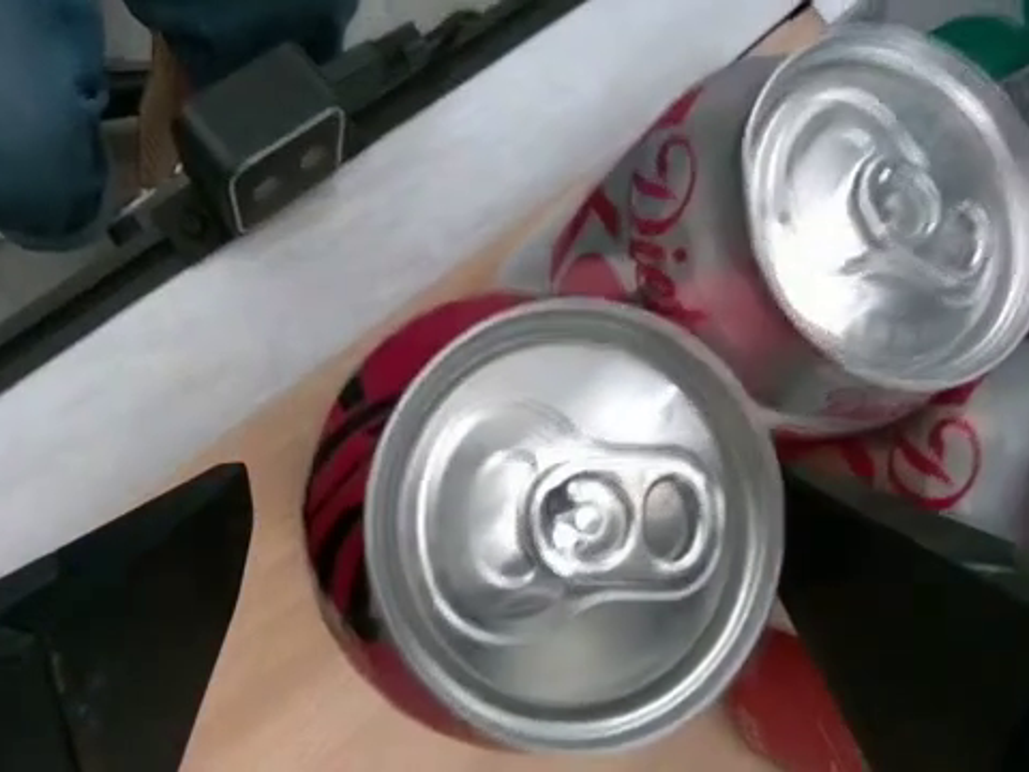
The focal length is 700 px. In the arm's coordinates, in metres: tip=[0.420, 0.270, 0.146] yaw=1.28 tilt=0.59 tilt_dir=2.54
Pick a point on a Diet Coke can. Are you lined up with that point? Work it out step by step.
Diet Coke can: pixel (822, 206)
Spot straight below the gripper: (497, 505)
Gap right in the picture ≈ 0.043 m
Gap up in the picture ≈ 0.042 m
Picture right, in the arm's axes = (cos(yaw), sin(yaw)) = (cos(1.28), sin(1.28)) = (0.287, 0.958)
Picture up, in the arm's axes = (-sin(yaw), cos(yaw)) = (-0.958, 0.287)
Move = gap right × picture right + gap up × picture up = 0.043 × (0.287, 0.958) + 0.042 × (-0.958, 0.287) = (-0.028, 0.053) m
Target = tip + move = (0.420, 0.270) + (-0.028, 0.053) = (0.392, 0.323) m
Distance to move = √((-0.028)² + 0.053²) = 0.060 m
Lined up (within 0.02 m)? 0.060 ≥ 0.02, so no
